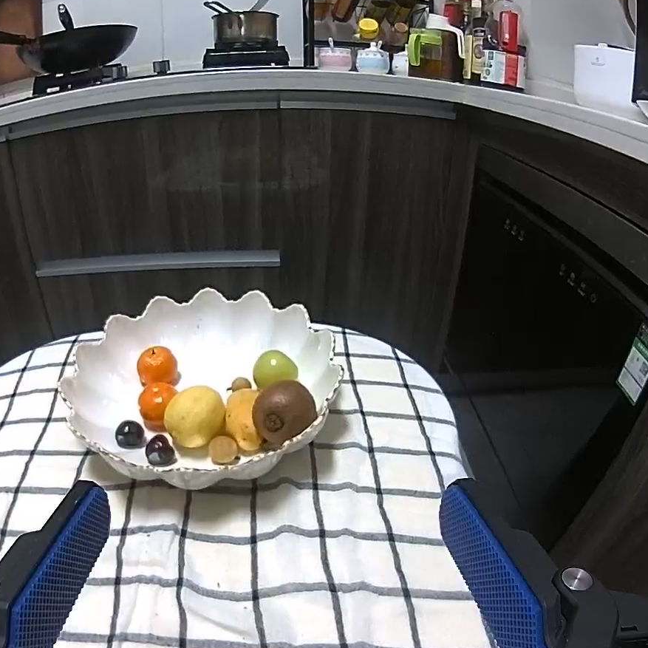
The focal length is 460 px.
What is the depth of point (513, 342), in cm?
71.8
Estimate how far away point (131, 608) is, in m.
0.30
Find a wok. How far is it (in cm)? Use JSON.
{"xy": [75, 49], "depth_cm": 83.8}
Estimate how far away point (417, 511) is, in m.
0.37
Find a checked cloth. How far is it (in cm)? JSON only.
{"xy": [285, 640], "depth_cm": 27.9}
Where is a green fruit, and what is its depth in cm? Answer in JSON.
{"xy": [273, 366], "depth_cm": 47.0}
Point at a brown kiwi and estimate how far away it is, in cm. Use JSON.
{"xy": [285, 409], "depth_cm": 37.6}
